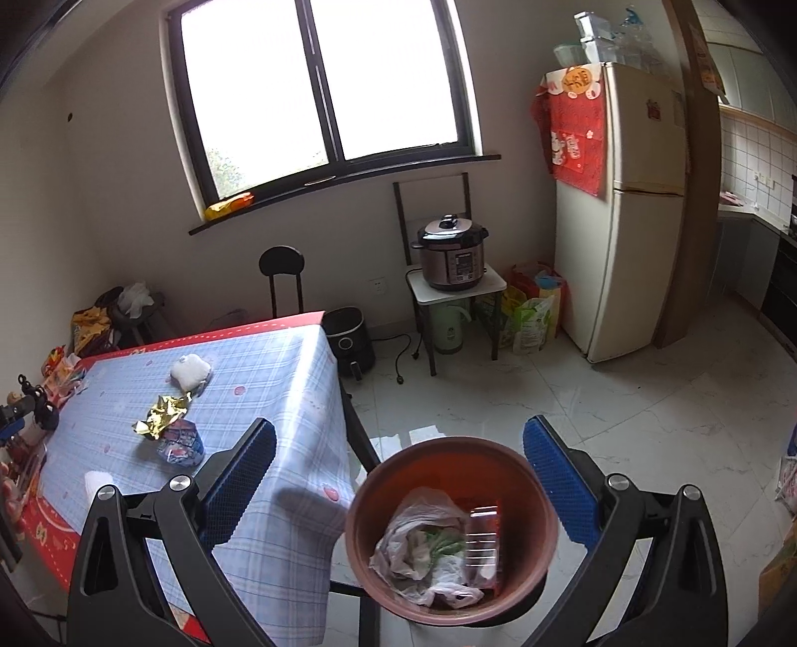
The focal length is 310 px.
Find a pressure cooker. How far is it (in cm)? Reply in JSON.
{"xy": [452, 259], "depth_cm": 114.5}
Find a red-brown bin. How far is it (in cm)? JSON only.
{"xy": [359, 518], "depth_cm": 33.3}
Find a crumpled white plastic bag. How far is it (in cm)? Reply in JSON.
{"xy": [424, 548], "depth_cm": 34.7}
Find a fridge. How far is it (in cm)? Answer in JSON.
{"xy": [643, 224], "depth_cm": 87.5}
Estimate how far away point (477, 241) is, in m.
1.147
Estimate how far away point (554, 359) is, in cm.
141.5
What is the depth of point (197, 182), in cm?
120.5
